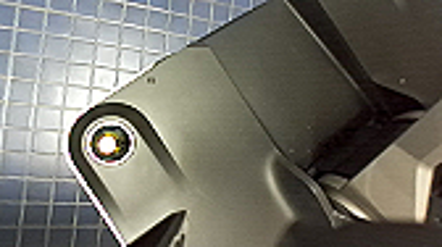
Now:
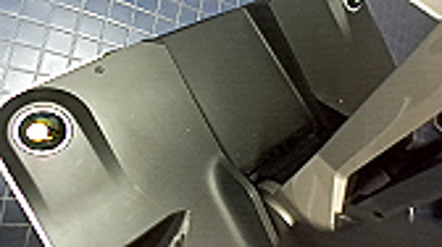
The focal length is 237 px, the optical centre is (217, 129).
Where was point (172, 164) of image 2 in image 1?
[229, 165]
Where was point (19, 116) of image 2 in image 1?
[90, 131]
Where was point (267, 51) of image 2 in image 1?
[311, 37]
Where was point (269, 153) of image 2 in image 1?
[325, 146]
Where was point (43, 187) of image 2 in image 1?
[116, 195]
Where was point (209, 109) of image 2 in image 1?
[259, 106]
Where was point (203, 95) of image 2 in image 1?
[252, 93]
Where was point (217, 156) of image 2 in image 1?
[272, 154]
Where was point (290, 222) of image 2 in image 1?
[363, 217]
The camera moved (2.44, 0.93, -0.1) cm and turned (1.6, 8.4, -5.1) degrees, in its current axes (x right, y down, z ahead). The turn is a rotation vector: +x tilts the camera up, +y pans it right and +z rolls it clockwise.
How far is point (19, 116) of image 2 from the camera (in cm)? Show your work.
In image 1: (90, 131)
Lens distortion: small
With the camera's turn undone = (90, 131) rotated by (-1.6, -8.4, 5.1) degrees = (41, 124)
Parallax in x = 41 - 19 = 22 px
Pixels from centre = 41 - 217 = -176 px
Depth = (focal length · move right - pixels from centre · move ahead) / parallax = (237 · 2.44 - (-176) · (-0.1)) / 22 = (578.28 - 17.6) / 22 = 560.68 / 22 = 25.5 cm
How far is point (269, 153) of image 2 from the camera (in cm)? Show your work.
In image 1: (325, 146)
Lens distortion: small
With the camera's turn undone = (325, 146) rotated by (-1.6, -8.4, 5.1) degrees = (284, 159)
Parallax in x = 284 - 269 = 15 px
Pixels from centre = 284 - 217 = 67 px
Depth = (focal length · move right - pixels from centre · move ahead) / parallax = (237 · 2.44 - 67 · (-0.1)) / 15 = (578.28 - (-6.7)) / 15 = 584.98 / 15 = 39.0 cm
